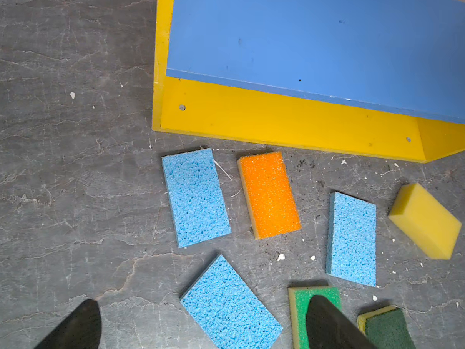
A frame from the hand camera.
Which way would a fan aimed from the scourer located at x=271, y=202 at the thick yellow sponge located at x=419, y=215 push the air, right or left as seen by the camera?
right
Putting the light blue sponge located at x=352, y=214 and the scourer located at x=271, y=202 in a lunchbox without changing their sideways order in the image, on which side does the scourer located at x=271, y=202 end up: left or right?
left
Imagine arms parked at each side of the frame. Which arm, right or left, would need to stretch more to reach the thick yellow sponge located at x=419, y=215?
left
